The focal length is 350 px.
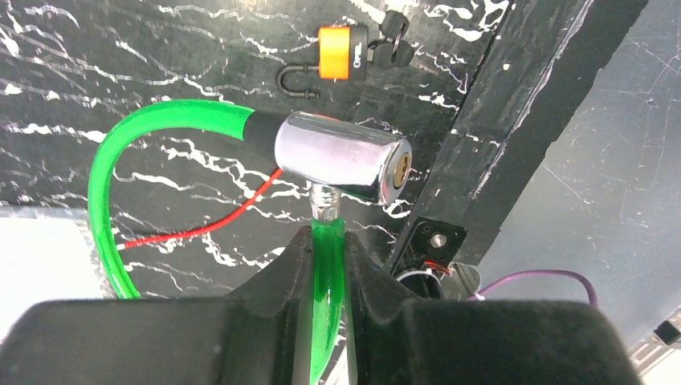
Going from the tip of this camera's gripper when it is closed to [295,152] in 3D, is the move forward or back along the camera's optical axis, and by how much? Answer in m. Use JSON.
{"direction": "back", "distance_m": 0.043}

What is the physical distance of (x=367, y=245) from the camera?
444 millimetres

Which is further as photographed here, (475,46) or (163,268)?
(163,268)

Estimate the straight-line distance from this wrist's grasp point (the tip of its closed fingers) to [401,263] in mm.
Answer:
333

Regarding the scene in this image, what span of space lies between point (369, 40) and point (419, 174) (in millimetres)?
157

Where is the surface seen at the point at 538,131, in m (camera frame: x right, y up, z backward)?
(0.221, 0.069, -0.373)

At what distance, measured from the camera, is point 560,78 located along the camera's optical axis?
1.125ft

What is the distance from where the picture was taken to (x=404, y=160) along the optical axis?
0.10 meters

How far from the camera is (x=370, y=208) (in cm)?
41.5

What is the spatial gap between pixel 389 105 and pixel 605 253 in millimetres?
387

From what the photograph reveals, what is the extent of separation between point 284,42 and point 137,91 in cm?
14.8

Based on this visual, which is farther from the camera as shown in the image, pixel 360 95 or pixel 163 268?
pixel 163 268

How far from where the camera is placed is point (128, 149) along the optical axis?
357mm

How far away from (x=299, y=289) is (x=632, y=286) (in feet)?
2.11

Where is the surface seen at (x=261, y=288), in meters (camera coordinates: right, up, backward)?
(-0.017, -0.022, -0.083)

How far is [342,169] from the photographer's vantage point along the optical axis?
0.332 feet

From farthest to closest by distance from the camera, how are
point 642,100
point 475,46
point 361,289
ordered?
point 642,100, point 475,46, point 361,289

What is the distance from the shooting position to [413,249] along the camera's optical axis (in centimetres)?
45.5

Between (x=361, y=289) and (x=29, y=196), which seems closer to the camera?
(x=361, y=289)

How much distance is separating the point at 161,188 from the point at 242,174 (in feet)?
0.30

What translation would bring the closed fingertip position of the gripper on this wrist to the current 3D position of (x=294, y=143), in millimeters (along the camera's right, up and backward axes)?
(-10, 34, 44)

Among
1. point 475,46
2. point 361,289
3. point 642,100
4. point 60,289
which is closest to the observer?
point 361,289

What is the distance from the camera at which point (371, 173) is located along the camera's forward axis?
0.10 m

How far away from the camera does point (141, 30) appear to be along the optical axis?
30.0 cm

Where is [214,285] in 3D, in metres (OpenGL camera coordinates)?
(-0.162, -0.120, -0.466)

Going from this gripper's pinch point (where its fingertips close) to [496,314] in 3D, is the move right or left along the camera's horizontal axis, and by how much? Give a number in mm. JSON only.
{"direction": "right", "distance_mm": 18}

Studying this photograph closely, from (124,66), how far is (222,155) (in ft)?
0.39
